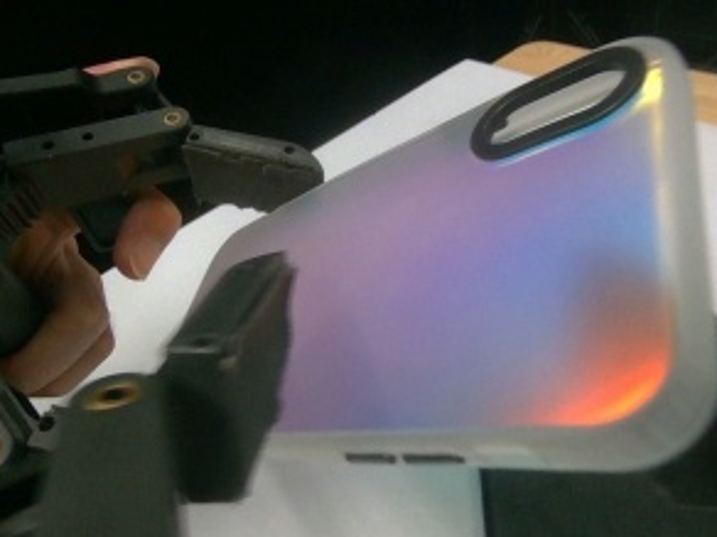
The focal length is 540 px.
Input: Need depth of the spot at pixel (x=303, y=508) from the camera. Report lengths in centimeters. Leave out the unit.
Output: 26.0
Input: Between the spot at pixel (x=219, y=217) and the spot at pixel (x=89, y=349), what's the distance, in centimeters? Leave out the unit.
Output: 28.5
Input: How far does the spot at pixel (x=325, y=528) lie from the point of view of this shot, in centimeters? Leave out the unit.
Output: 25.0
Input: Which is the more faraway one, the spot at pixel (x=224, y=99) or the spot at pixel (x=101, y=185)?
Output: spot at pixel (x=224, y=99)
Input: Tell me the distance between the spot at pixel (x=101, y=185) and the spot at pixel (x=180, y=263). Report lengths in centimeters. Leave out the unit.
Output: 29.4
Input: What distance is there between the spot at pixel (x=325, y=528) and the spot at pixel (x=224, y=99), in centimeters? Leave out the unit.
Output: 94.0
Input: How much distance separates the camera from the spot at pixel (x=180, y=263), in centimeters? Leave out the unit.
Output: 44.0
